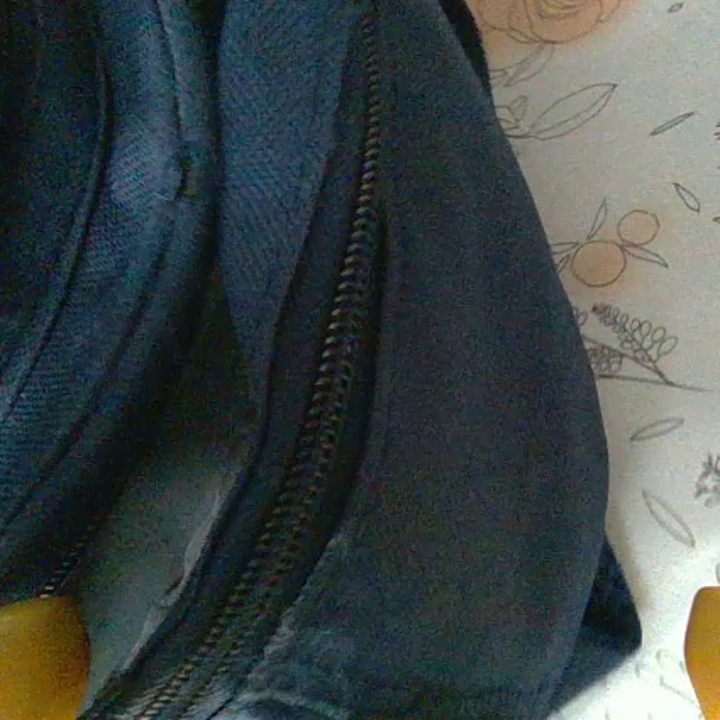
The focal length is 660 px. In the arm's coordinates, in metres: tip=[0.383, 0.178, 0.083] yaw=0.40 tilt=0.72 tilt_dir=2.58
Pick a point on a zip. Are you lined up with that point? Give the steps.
Zip: pixel (324, 426)
Going straight down, the gripper lands at: (387, 627)
Error right in the image ≈ 0.002 m
Error up in the image ≈ 0.027 m
Image right, in the arm's axes = (cos(yaw), sin(yaw)) = (cos(0.40), sin(0.40)) = (0.921, 0.389)
Image up, in the arm's axes = (-sin(yaw), cos(yaw)) = (-0.389, 0.921)
Move = error right × image right + error up × image up = 0.002 × (0.921, 0.389) + 0.027 × (-0.389, 0.921) = (-0.009, 0.026) m
Target = tip + move = (0.383, 0.178) + (-0.009, 0.026) = (0.374, 0.204) m
Distance to move = √((-0.009)² + 0.026²) = 0.028 m
Lined up (within 0.02 m)? 0.028 ≥ 0.02, so no
